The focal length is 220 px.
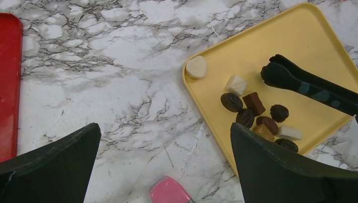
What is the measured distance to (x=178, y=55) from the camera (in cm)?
34.2

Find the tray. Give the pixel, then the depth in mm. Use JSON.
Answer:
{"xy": [308, 31], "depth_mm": 407}

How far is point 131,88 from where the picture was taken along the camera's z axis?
1.038 feet

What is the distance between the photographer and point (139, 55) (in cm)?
32.8

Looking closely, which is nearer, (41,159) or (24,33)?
(41,159)

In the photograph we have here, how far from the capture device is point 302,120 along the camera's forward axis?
0.370 metres

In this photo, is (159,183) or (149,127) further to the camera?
(149,127)

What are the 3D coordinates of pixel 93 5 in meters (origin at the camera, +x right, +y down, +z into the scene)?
(-0.129, -0.145, 0.326)

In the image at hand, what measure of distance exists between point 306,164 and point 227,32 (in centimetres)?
32.5

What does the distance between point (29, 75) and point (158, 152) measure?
20.4 cm

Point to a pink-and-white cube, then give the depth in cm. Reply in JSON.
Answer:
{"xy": [171, 199], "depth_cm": 28.1}

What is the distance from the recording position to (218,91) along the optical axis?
13.51 inches

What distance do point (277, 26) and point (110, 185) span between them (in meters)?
0.376

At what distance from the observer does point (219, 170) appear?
324 millimetres

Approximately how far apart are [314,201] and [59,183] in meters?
0.097

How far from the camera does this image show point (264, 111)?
0.335 m

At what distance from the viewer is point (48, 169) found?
0.086 meters

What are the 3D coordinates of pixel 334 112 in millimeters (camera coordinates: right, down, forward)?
(275, 19, 388)

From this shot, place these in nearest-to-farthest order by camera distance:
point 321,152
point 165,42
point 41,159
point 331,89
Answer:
point 41,159 → point 331,89 → point 165,42 → point 321,152
